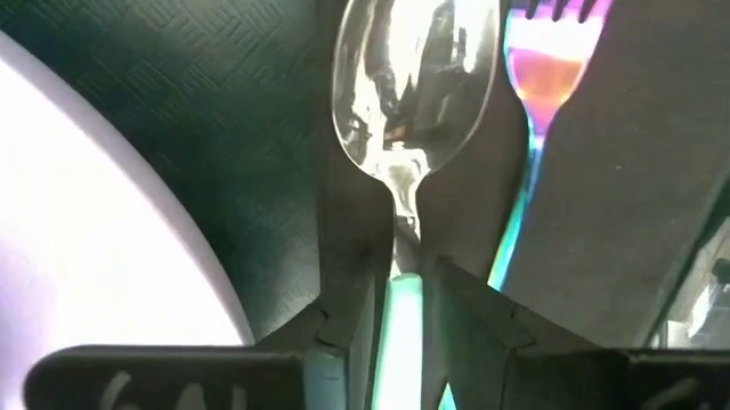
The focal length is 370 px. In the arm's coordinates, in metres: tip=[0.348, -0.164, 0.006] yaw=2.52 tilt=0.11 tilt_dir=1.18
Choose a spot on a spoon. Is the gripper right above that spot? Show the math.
Spoon: at (413, 84)
Where the gripper would land: (400, 257)
Error right in the picture: about 0.001 m
Error up in the picture: about 0.051 m
Picture right, in the arm's axes = (cos(yaw), sin(yaw)) = (cos(2.52), sin(2.52)) = (-0.813, 0.582)
Picture up, in the arm's axes = (-sin(yaw), cos(yaw)) = (-0.582, -0.813)
Move = error right * picture right + error up * picture up = 0.001 * (-0.813, 0.582) + 0.051 * (-0.582, -0.813) = (-0.030, -0.041) m
Target = tip + move = (0.348, -0.164) + (-0.030, -0.041) = (0.318, -0.205) m
Distance to move = sqrt((-0.030)^2 + (-0.041)^2) = 0.051 m
Lined up (within 0.02 m)? 0.051 >= 0.02, so no
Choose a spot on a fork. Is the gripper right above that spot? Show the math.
Fork: at (536, 136)
Where the gripper would land: (400, 257)
Error right in the picture: about 0.037 m
Error up in the picture: about 0.038 m
Picture right, in the arm's axes = (cos(yaw), sin(yaw)) = (cos(2.52), sin(2.52)) = (-0.813, 0.582)
Picture up, in the arm's axes = (-sin(yaw), cos(yaw)) = (-0.582, -0.813)
Move = error right * picture right + error up * picture up = 0.037 * (-0.813, 0.582) + 0.038 * (-0.582, -0.813) = (-0.052, -0.009) m
Target = tip + move = (0.348, -0.164) + (-0.052, -0.009) = (0.296, -0.173) m
Distance to move = sqrt((-0.052)^2 + (-0.009)^2) = 0.053 m
Lined up (within 0.02 m)? 0.053 >= 0.02, so no
